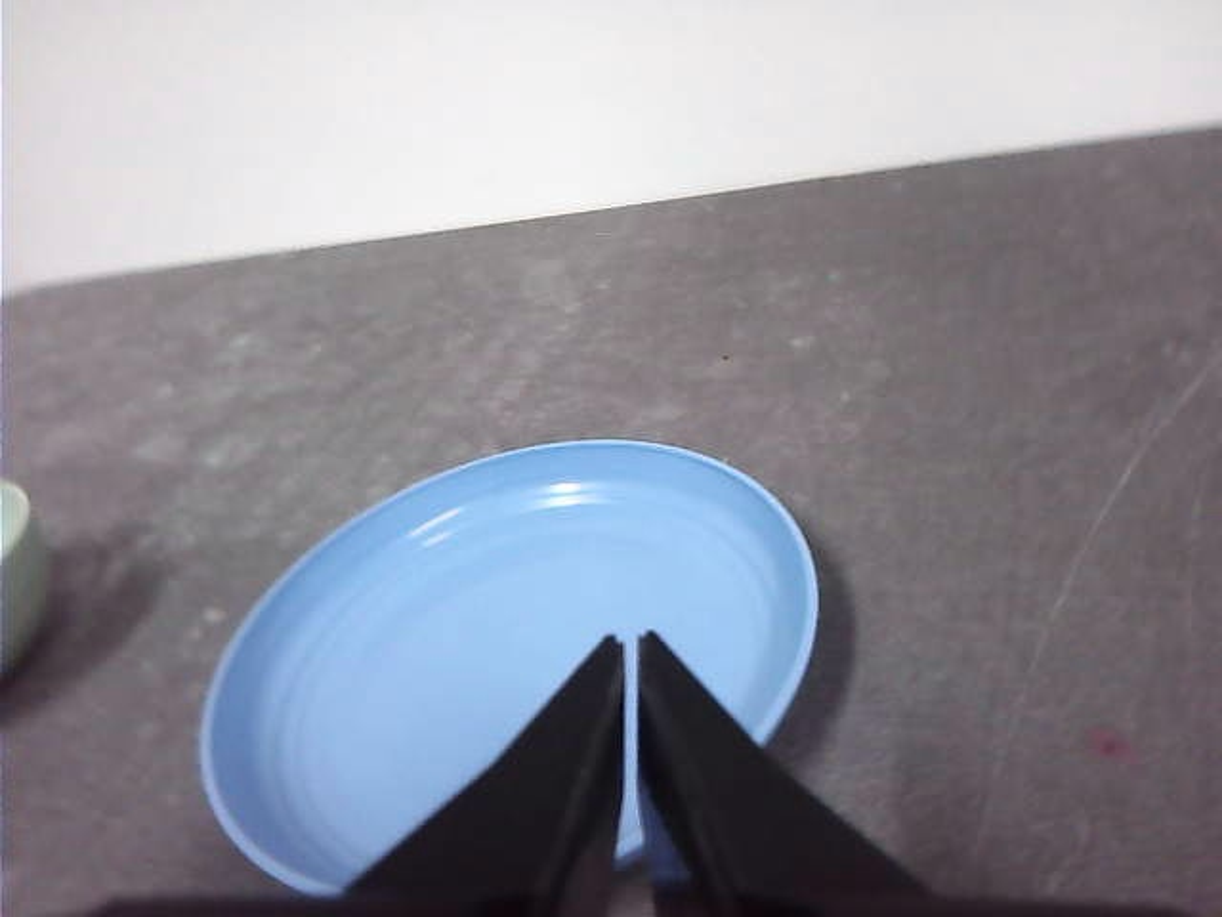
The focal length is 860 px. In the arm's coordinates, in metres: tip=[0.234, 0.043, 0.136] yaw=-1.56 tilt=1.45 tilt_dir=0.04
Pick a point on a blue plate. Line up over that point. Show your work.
Blue plate: pixel (440, 652)
Spot straight below the gripper: below the image
Error right in the image ≈ -0.096 m
Error up in the image ≈ 0.142 m
Image right, in the arm's axes = (cos(yaw), sin(yaw)) = (cos(-1.56), sin(-1.56)) = (0.011, -1.000)
Image up, in the arm's axes = (-sin(yaw), cos(yaw)) = (1.000, 0.011)
Move = error right * image right + error up * image up = -0.096 * (0.011, -1.000) + 0.142 * (1.000, 0.011) = (0.141, 0.098) m
Target = tip + move = (0.234, 0.043) + (0.141, 0.098) = (0.375, 0.141) m
Length of the move = sqrt(0.141^2 + 0.098^2) = 0.172 m
Lined up before moving (within 0.02 m)? 0.172 >= 0.02, so no
